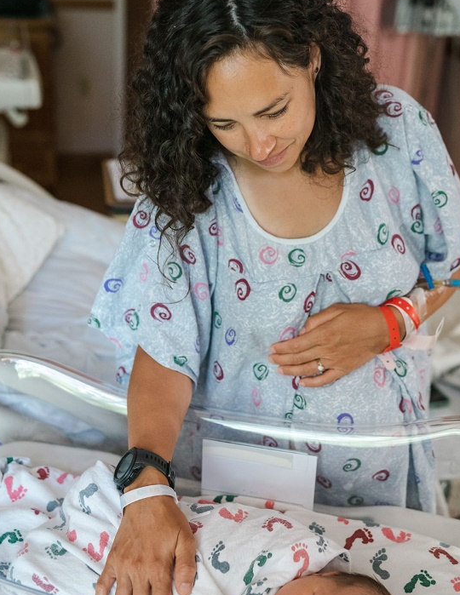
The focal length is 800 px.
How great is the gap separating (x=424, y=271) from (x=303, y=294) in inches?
10.0

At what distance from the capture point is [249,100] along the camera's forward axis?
1.00 m

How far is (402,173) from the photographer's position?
123cm

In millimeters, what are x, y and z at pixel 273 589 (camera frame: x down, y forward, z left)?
(379, 1045, -56)

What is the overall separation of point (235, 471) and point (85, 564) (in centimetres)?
28

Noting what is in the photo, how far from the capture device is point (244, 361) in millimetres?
1244

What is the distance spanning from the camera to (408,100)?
126 cm

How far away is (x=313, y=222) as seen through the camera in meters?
1.21

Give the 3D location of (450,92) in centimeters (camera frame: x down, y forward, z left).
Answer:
(-95, 369, -102)

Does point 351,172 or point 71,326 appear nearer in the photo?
point 351,172

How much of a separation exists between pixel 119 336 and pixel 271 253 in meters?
0.28

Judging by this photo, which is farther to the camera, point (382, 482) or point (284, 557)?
point (382, 482)

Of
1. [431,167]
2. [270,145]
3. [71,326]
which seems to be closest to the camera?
[270,145]

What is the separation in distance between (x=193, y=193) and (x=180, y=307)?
17 cm

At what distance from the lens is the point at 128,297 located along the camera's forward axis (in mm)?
1214

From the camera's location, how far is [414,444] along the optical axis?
49.7 inches

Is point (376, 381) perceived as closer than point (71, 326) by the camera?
Yes

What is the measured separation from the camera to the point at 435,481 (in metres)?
1.29

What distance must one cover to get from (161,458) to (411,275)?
50 cm

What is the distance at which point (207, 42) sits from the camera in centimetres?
97

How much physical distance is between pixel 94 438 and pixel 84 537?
0.30 meters

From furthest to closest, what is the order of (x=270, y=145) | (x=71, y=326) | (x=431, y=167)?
(x=71, y=326) > (x=431, y=167) > (x=270, y=145)

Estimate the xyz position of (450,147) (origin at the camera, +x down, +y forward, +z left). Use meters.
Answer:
(-0.71, 3.79, -1.05)
